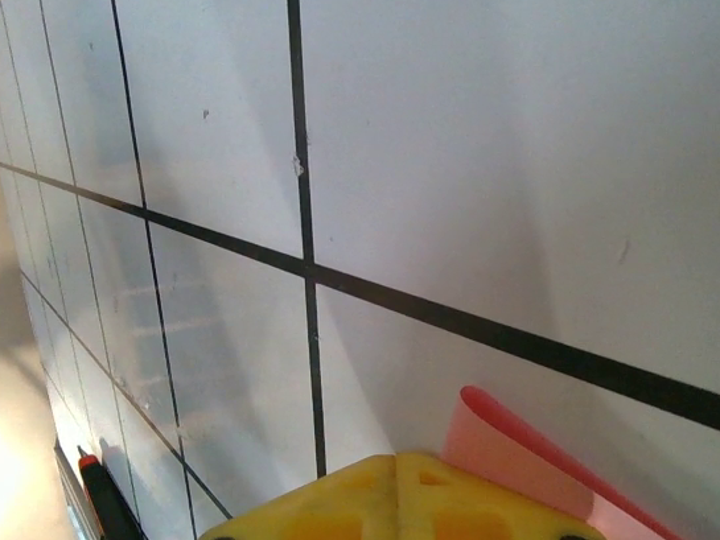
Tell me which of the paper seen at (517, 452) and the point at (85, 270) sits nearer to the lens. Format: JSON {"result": "paper seen at (517, 452)"}
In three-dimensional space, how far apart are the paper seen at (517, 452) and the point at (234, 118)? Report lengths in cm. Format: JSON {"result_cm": 9.1}
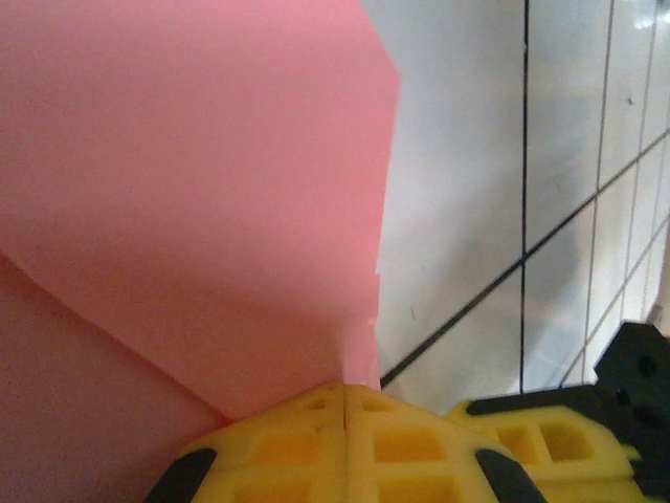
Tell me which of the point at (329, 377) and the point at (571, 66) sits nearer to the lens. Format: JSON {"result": "point at (329, 377)"}
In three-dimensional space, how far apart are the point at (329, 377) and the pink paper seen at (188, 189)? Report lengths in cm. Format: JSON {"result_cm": 5.2}
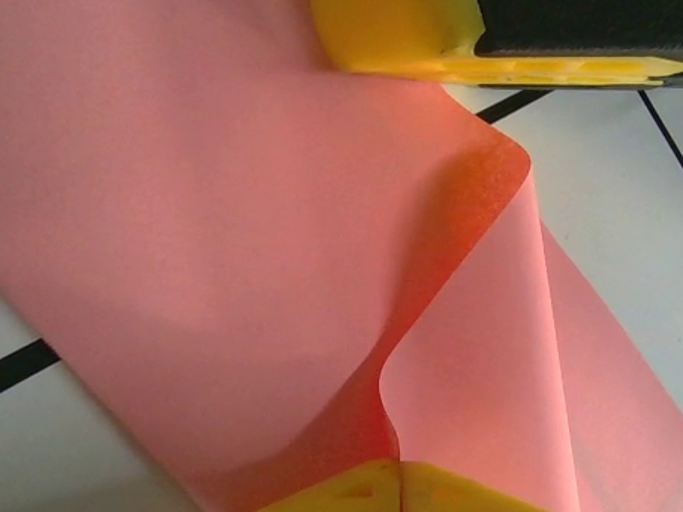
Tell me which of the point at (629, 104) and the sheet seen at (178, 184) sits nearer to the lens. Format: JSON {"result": "sheet seen at (178, 184)"}
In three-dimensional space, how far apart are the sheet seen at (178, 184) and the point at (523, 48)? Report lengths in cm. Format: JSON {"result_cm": 5.8}
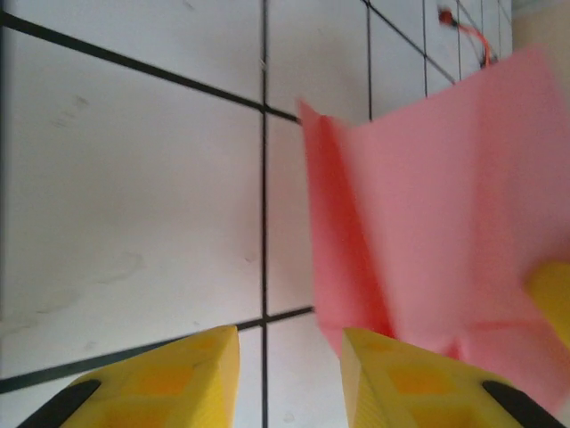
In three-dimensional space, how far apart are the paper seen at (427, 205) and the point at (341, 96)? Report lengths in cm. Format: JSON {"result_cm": 10.4}
